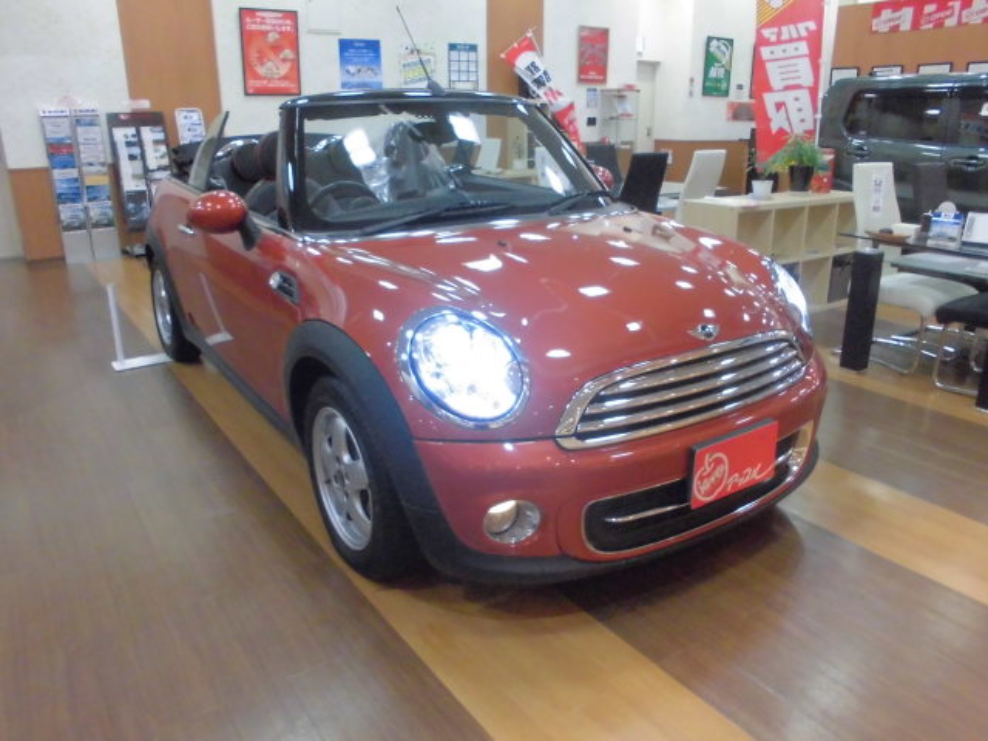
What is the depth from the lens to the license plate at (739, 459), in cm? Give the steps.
Opposite edges: (775, 422), (692, 508)
Actual size across the view ≈ 32.1 cm
Apparent size = √((775 - 692)² + (508 - 422)²) = 120 px
Focal length ≈ 740 px
Distance from the camera = focal length × actual size / apparent size = 740 × 32.1 / 120 = 197.9 cm
